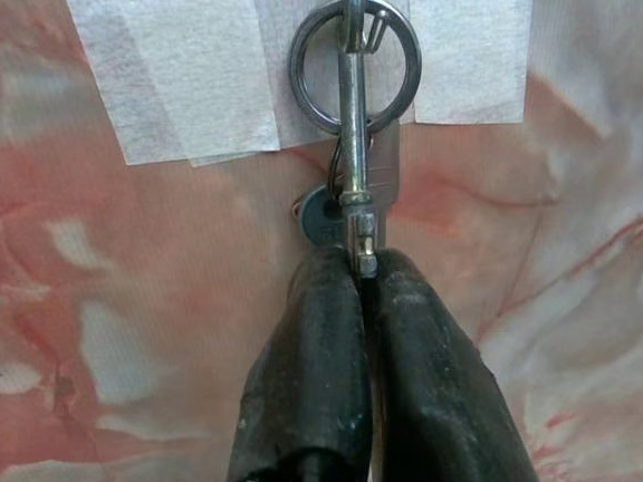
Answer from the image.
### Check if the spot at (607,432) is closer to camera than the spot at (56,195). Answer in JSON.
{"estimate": false}

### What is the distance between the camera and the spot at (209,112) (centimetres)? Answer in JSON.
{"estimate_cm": 9.9}

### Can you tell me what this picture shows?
Two dark gripper fingers reach toward a metal clasp with a ring and small attached pieces, near some white paper-like sheets on a blotchy reddish and pale surface.

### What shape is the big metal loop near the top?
It is a round ring.

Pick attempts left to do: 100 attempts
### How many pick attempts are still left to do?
100 attempts

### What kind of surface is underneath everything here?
It is a wrinkled surface with blotchy pinkish-red and pale patches.

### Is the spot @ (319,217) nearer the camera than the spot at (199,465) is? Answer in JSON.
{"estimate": true}

